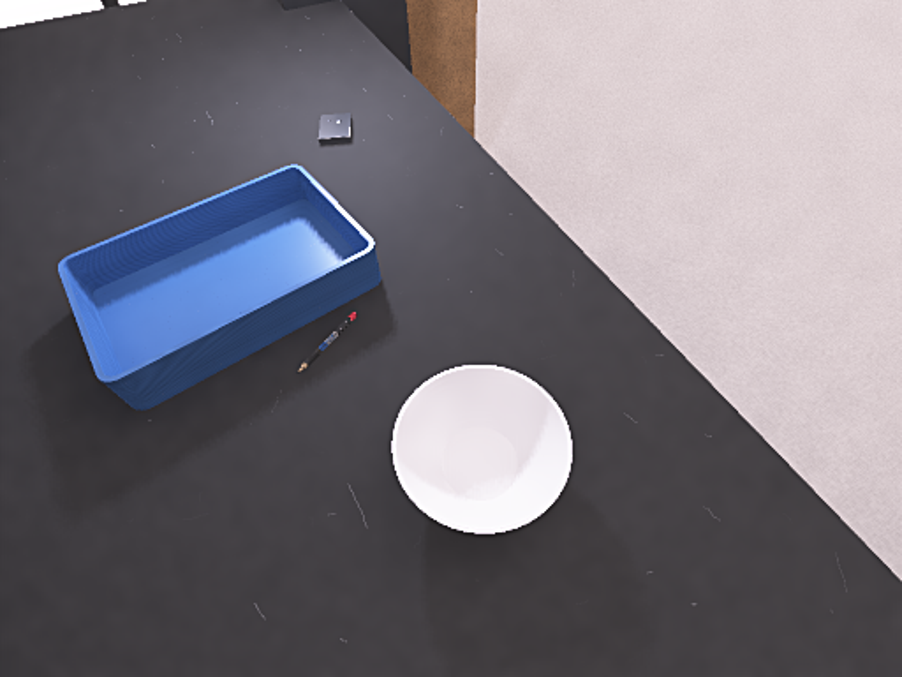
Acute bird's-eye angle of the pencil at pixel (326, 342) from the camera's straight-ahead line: 35 deg
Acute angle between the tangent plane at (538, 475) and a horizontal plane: 49 deg
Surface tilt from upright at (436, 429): 43 deg
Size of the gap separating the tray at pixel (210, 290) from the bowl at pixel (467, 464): 18.9 cm
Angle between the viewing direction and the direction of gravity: 36 deg
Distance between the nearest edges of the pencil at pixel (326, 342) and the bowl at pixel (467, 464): 15.4 cm
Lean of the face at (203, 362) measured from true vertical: 0 deg
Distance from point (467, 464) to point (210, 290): 40.6 cm
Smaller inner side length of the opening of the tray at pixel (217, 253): 21.3 cm
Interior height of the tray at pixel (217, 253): 5.5 cm
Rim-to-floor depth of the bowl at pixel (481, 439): 5.3 cm
